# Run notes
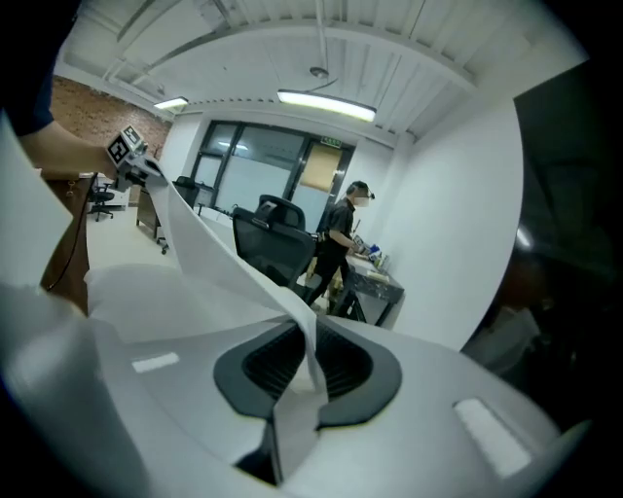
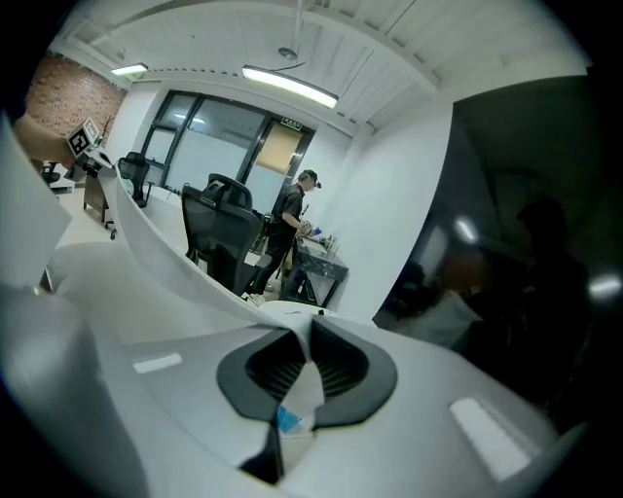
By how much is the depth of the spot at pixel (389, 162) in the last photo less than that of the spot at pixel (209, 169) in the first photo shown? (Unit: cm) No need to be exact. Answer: 142 centimeters
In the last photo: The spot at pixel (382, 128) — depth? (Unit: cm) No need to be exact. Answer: roughly 171 centimeters
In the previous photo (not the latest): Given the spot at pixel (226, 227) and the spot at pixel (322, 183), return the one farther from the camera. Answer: the spot at pixel (322, 183)
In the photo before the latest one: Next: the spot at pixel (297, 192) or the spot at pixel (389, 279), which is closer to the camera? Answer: the spot at pixel (389, 279)
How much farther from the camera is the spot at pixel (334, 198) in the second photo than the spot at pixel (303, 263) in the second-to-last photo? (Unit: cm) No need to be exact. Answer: 148 centimeters
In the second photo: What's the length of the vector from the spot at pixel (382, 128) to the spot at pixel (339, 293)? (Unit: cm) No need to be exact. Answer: roughly 236 centimeters
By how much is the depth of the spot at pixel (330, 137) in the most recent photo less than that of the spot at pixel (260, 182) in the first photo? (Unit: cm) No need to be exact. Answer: 51 centimeters
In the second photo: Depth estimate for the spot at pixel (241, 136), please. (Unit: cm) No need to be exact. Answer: roughly 215 centimeters
